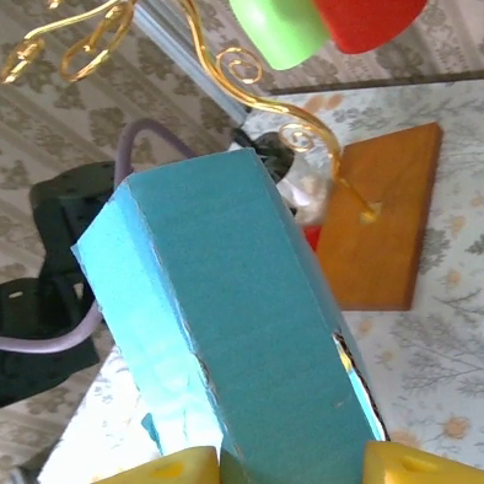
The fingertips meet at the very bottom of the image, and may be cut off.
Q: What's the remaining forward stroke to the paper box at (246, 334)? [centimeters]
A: About 1 cm.
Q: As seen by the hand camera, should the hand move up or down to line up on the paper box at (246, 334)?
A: The gripper should go up.
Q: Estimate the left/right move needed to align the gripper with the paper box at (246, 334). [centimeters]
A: Around 1 cm left.
